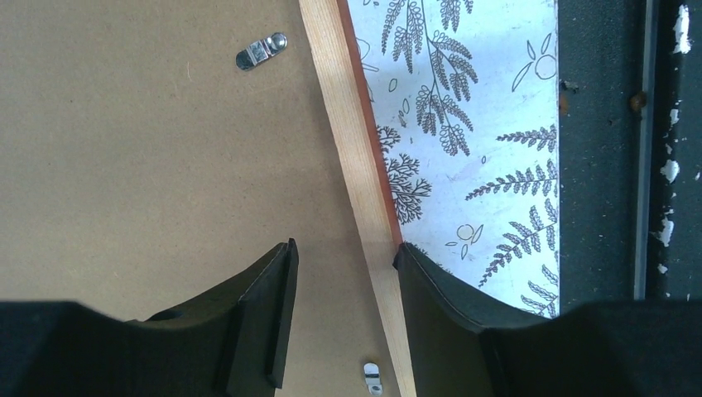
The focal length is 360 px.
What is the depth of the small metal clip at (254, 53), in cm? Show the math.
Real span ≈ 2.4 cm
Opposite edges: (236, 65), (285, 36)
Apparent span = √((285 - 236)² + (65 - 36)²) = 57 px
Depth = focal length · real span / apparent span = 360 · 2.4 / 57 = 15.2 cm
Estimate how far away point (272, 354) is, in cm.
10.2
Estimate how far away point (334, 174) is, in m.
0.157
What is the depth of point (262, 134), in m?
0.159
